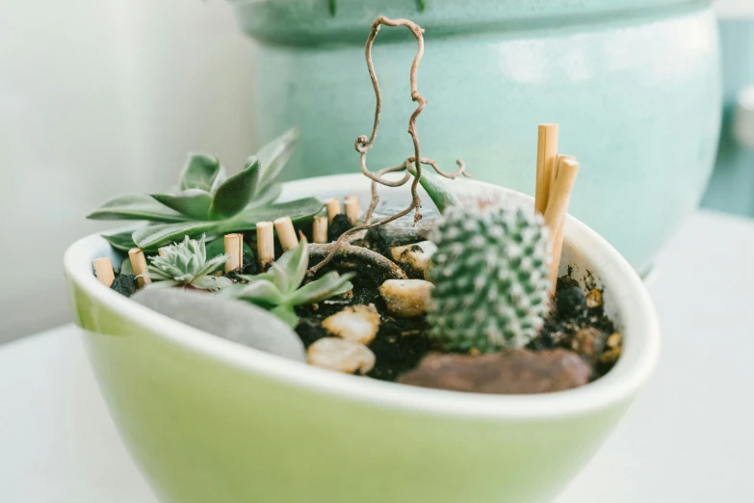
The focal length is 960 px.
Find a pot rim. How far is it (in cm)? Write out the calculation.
Position in the image: (410, 395)
Endpoints: (68, 279), (656, 357)
Span in pixels = sqrt((656 - 68)**2 + (357 - 279)**2) = 593 px
Real span ~ 17.4 cm
Depth = focal length * real span / span in pixels = 960 * 17.4 / 593 = 28.2 cm
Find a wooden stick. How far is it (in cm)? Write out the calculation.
Position in the image: (559, 209)
Endpoints: (551, 292), (566, 155)
Span in pixels = sqrt((566 - 551)**2 + (292 - 155)**2) = 138 px
Real span ~ 5.0 cm
Depth = focal length * real span / span in pixels = 960 * 5.0 / 138 = 34.8 cm
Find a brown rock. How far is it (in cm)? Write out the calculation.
Position in the image: (502, 372)
Endpoints: (398, 380), (590, 370)
Span in pixels = sqrt((590 - 398)**2 + (380 - 370)**2) = 192 px
Real span ~ 5.8 cm
Depth = focal length * real span / span in pixels = 960 * 5.8 / 192 = 29.0 cm
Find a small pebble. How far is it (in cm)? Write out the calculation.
Position in the image: (341, 356)
Endpoints: (306, 351), (375, 360)
Span in pixels = sqrt((375 - 306)**2 + (360 - 351)**2) = 70 px
Real span ~ 2.3 cm
Depth = focal length * real span / span in pixels = 960 * 2.3 / 70 = 31.5 cm
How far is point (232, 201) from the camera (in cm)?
39.8
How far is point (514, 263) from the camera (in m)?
0.31
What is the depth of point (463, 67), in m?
0.46
